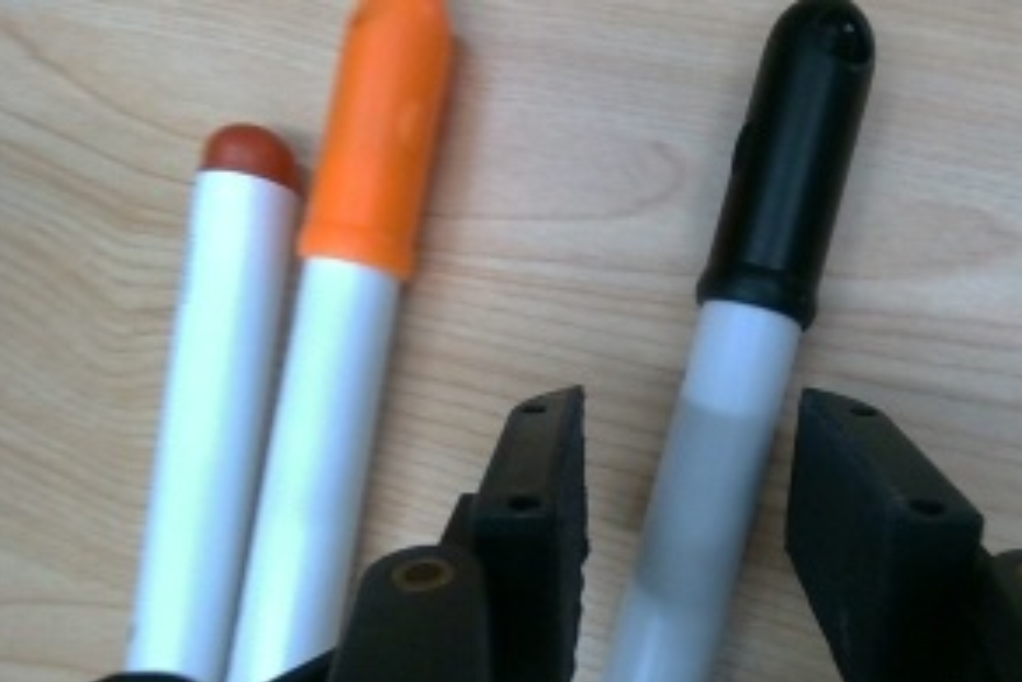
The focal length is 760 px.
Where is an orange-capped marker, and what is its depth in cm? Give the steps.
Position in the image: (355, 246)
Endpoints: (290, 341), (387, 359)
Apparent size = √((387 − 290)² + (359 − 341)²) = 99 px
True size ≈ 1.4 cm
Distance from the camera = focal length × true size ÷ apparent size = 760 × 1.4 ÷ 99 = 10.7 cm
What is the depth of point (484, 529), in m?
0.07
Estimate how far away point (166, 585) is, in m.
0.11
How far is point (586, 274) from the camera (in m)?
0.12
